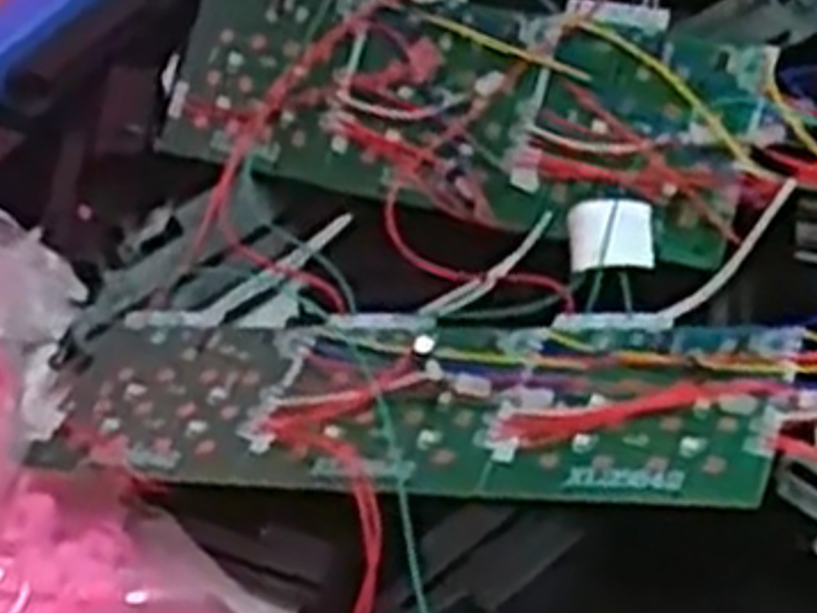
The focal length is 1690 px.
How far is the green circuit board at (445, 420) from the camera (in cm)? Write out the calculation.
Edges: (67, 401), (780, 415)
Physical span: about 19.8 cm
Span in the image = sqrt((780 - 67)^2 + (415 - 401)^2) = 713 px
Distance from the camera = focal length * physical span / span in the image = 1690 * 19.8 / 713 = 46.9 cm
